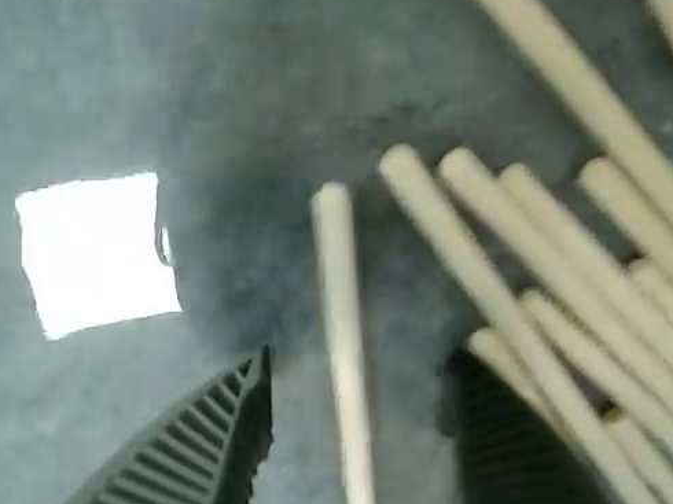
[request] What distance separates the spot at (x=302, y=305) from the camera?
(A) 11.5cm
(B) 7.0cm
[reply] (A) 11.5cm
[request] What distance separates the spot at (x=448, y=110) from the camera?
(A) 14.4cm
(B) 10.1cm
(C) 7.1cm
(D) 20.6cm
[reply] (B) 10.1cm
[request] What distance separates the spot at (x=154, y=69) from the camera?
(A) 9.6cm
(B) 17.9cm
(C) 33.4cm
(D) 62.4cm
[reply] (A) 9.6cm
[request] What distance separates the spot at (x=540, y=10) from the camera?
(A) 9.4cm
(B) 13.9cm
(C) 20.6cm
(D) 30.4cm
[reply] (A) 9.4cm
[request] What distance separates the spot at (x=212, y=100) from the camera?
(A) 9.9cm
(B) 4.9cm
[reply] (A) 9.9cm
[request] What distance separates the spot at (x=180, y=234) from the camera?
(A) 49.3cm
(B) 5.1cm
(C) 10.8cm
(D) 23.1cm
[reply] (C) 10.8cm
